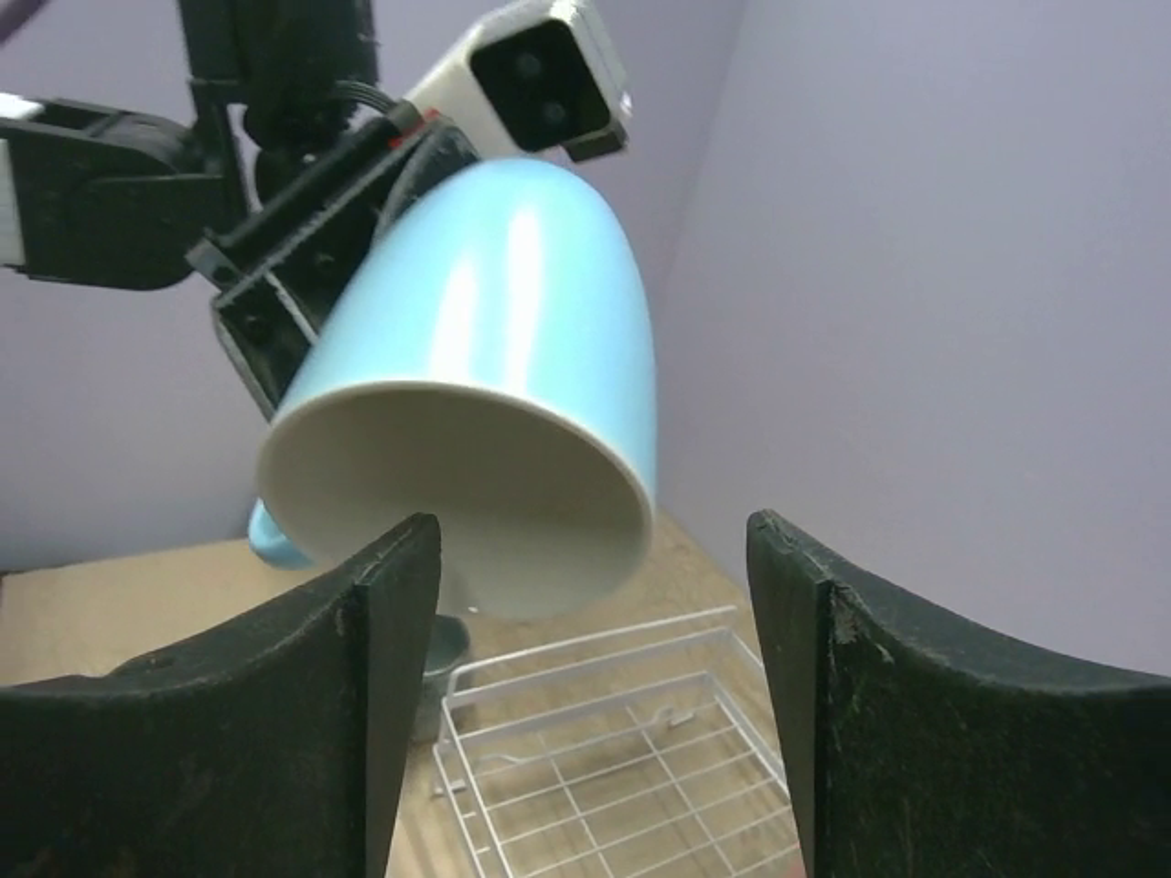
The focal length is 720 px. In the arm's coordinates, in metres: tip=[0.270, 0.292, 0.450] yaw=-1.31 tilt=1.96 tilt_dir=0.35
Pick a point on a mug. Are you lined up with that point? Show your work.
Mug: pixel (496, 366)
Where the gripper would land, going straight down: (592, 525)
Error right in the image ≈ -0.024 m
Error up in the image ≈ -0.005 m, ignoring height (the point only appears above the landing spot because of the viewpoint)
Image right, in the arm's axes = (cos(yaw), sin(yaw)) = (cos(-1.31), sin(-1.31)) = (0.258, -0.966)
Image up, in the arm's axes = (-sin(yaw), cos(yaw)) = (0.966, 0.258)
Move = error right × image right + error up × image up = -0.024 × (0.258, -0.966) + (-0.005) × (0.966, 0.258) = (-0.011, 0.022) m
Goal = tip + move = (0.270, 0.292) + (-0.011, 0.022) = (0.259, 0.314) m
Distance to move = √((-0.011)² + 0.022²) = 0.025 m
Lined up (within 0.02 m)? 0.025 ≥ 0.02, so no
